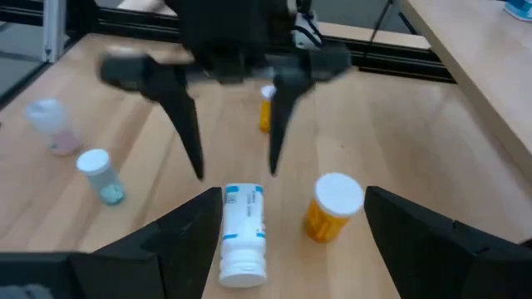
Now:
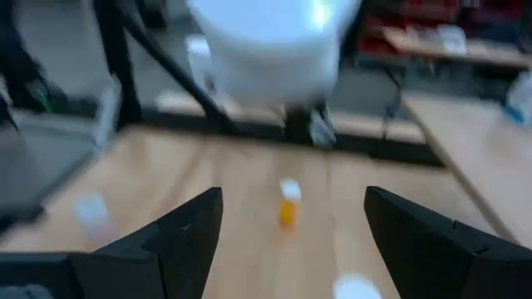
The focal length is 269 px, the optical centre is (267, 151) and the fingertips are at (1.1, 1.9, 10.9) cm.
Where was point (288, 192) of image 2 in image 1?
[264, 92]
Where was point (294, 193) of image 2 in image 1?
[269, 90]
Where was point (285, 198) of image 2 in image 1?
[263, 99]
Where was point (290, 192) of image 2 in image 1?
[266, 90]
